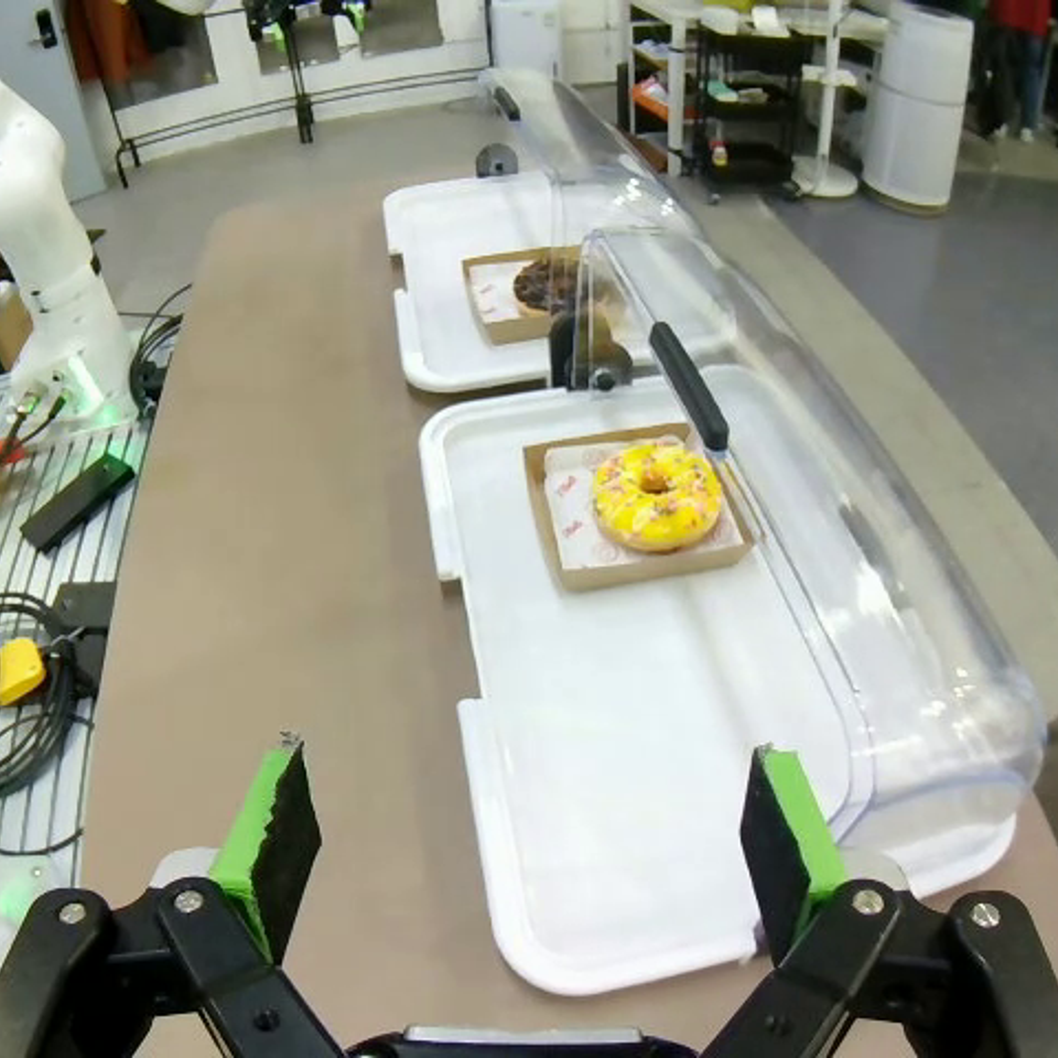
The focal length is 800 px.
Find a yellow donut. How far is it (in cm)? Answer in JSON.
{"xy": [655, 490], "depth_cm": 56.4}
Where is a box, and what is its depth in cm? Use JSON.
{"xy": [695, 560], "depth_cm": 53.1}
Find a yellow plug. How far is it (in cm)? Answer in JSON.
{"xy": [18, 666], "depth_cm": 67.4}
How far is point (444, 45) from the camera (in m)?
3.548
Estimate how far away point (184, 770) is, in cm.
47.5
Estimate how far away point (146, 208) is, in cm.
319.6
